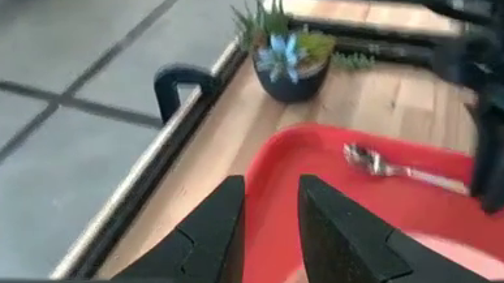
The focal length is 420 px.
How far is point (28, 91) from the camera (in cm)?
226.3
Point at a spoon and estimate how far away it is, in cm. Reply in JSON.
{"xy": [360, 155], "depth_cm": 47.6}
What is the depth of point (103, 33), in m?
2.684
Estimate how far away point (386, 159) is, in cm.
47.8
